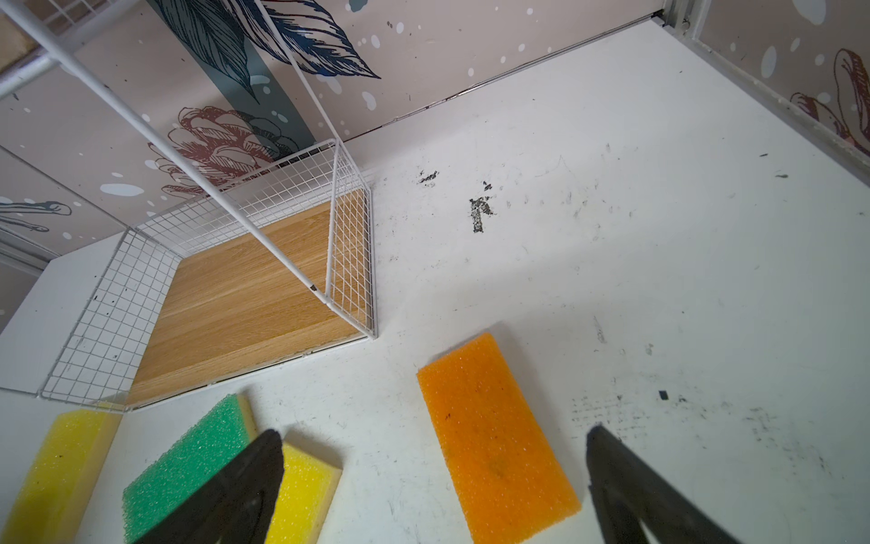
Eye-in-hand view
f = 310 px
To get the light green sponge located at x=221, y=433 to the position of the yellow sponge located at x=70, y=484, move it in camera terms 16.7 centimeters left, 6.0 centimeters down and 2.8 centimeters forward.
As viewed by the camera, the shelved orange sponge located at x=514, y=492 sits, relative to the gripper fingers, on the right.
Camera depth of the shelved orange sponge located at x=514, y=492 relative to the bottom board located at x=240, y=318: closer.
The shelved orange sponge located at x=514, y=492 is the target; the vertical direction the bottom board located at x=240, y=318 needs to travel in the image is down.
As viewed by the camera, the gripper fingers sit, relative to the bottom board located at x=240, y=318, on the right.
